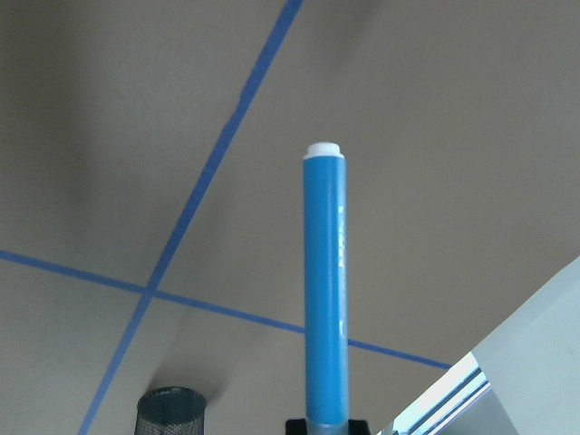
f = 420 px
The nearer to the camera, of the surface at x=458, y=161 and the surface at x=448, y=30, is the surface at x=448, y=30.
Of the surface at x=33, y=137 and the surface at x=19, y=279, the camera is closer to the surface at x=33, y=137.
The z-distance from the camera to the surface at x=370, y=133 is 337 mm.
